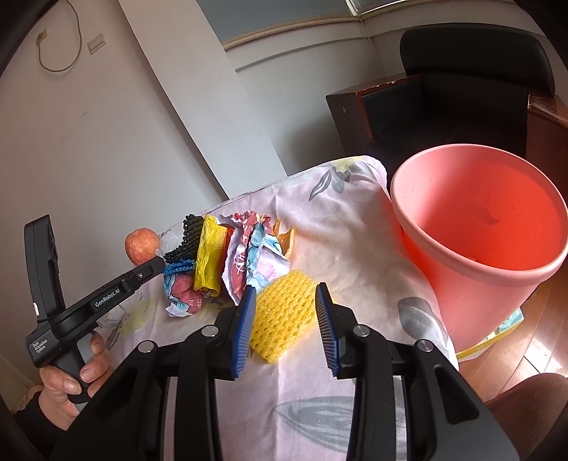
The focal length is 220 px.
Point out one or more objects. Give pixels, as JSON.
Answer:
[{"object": "yellow foam net", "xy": [284, 315]}, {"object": "pink bucket", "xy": [472, 298]}]

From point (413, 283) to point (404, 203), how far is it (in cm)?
11.2

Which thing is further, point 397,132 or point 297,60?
point 297,60

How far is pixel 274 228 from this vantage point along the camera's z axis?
254 millimetres

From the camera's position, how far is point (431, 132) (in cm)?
57.8

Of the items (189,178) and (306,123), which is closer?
(189,178)

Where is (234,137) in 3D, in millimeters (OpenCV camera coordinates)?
(-203, -383, 797)

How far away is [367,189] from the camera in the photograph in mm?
267

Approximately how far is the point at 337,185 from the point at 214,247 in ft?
0.646

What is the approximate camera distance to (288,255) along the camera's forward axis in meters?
0.235

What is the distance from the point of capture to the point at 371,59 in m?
1.019

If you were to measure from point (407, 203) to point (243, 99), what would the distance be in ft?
2.505

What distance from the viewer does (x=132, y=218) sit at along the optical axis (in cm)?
88.0

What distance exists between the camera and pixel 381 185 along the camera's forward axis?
0.292 meters

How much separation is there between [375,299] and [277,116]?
1111mm

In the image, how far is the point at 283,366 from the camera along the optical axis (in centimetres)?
15.5

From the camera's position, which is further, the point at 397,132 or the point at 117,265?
the point at 117,265

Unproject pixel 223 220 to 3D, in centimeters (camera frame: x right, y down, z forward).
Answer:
(-5.5, -1.2, 18.9)
